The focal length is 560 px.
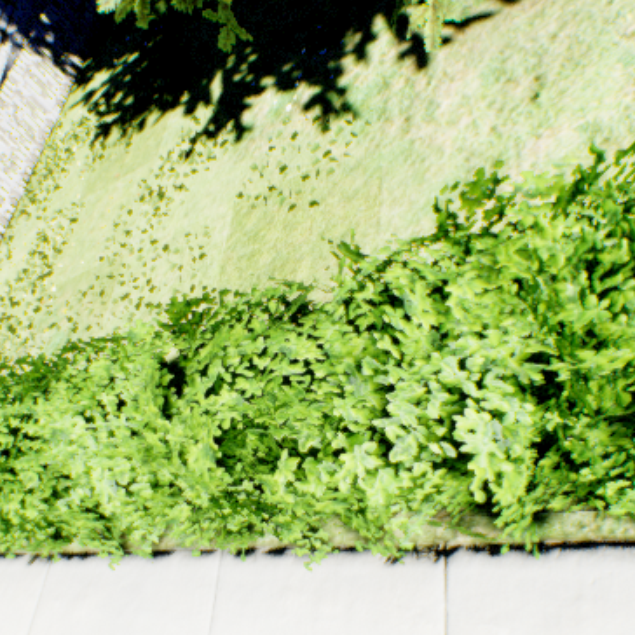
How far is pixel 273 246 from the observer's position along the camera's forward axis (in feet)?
20.5

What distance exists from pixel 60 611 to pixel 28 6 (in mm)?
21817

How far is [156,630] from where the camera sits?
13.2 ft

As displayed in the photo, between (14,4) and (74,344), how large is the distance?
66.3 ft

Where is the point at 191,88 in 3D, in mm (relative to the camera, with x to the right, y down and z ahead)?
(-2207, -3784, 10007)

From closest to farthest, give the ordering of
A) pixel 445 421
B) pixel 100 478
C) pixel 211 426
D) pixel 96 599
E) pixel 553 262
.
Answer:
pixel 553 262 < pixel 445 421 < pixel 211 426 < pixel 100 478 < pixel 96 599

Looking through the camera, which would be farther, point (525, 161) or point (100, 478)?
point (525, 161)

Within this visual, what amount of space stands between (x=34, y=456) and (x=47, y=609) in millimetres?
2373

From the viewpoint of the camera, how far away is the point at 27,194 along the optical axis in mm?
11898

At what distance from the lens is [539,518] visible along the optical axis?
10.5ft

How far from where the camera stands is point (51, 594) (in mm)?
4824

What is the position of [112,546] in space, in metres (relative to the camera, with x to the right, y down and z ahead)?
(-1.79, 2.00, 4.46)

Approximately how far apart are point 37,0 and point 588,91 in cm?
2222

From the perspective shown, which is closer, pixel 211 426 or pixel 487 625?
pixel 211 426

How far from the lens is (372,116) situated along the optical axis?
6613 mm

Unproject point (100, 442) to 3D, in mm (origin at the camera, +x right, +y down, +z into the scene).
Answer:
(-1221, 705, 2952)

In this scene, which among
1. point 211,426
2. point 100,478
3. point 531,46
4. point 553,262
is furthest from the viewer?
point 531,46

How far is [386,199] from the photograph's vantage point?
18.7 ft

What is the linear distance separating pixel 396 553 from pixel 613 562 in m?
1.11

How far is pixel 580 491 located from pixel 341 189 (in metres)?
4.10

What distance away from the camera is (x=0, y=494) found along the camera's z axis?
3.78m

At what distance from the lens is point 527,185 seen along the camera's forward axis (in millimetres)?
2561

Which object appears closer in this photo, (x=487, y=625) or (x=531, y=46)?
(x=487, y=625)
